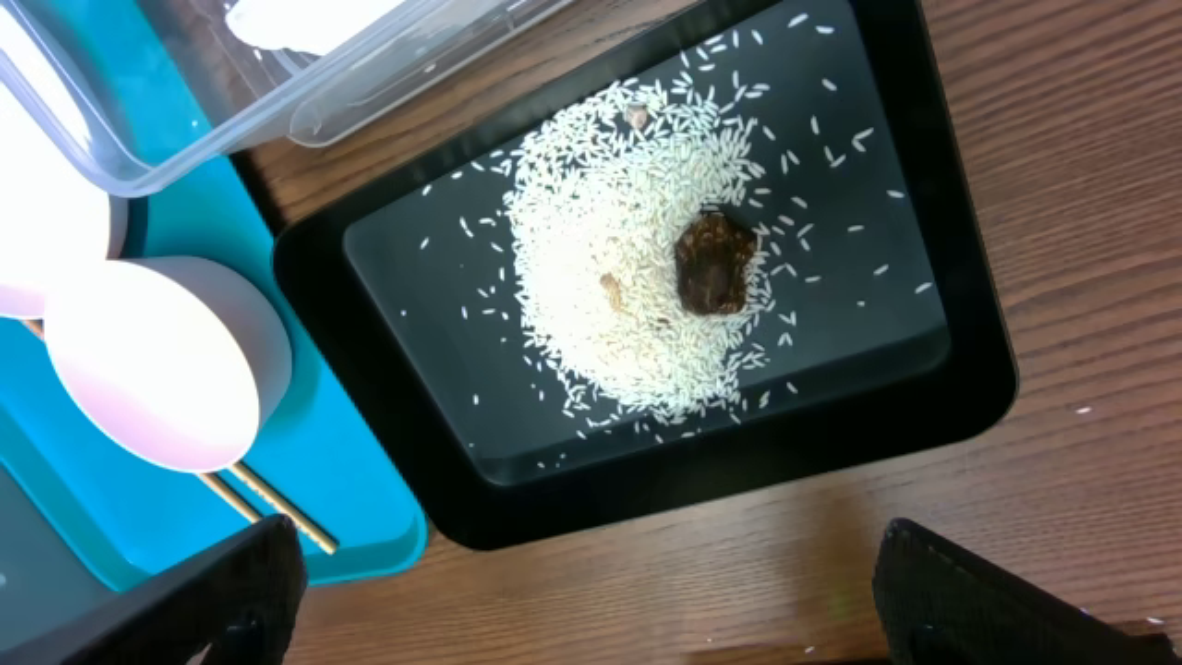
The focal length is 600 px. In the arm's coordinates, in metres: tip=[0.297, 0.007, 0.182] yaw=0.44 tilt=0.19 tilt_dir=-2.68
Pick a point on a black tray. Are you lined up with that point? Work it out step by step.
Black tray: pixel (896, 366)
Going straight down, the gripper lands at: (670, 235)
Error right in the picture ≈ 0.105 m
Error up in the picture ≈ -0.055 m
Picture right, in the arm's axes = (cos(yaw), sin(yaw)) = (cos(0.44), sin(0.44)) = (0.905, 0.426)
Picture up, in the arm's axes = (-sin(yaw), cos(yaw)) = (-0.426, 0.905)
Move = error right · picture right + error up · picture up = 0.105 · (0.905, 0.426) + (-0.055) · (-0.426, 0.905) = (0.118, -0.005) m
Target = tip + move = (0.297, 0.007) + (0.118, -0.005) = (0.415, 0.002) m
Distance to move = √(0.118² + (-0.005)²) = 0.118 m
Lined up (within 0.02 m)? 0.118 ≥ 0.02, so no
